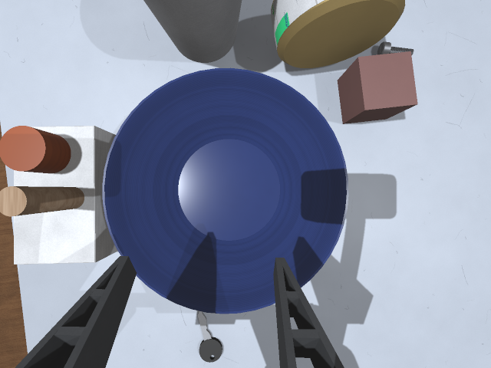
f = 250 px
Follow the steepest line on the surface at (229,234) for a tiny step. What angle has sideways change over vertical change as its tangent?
90°.
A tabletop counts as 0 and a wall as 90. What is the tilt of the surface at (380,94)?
0°.
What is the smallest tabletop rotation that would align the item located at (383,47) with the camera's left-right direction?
6°.
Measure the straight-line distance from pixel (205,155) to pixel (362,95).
13.0 cm.
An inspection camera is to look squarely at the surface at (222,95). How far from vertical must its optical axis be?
47°.
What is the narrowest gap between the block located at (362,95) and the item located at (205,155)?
3.1 cm.
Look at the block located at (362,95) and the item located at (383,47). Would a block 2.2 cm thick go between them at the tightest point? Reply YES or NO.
NO.
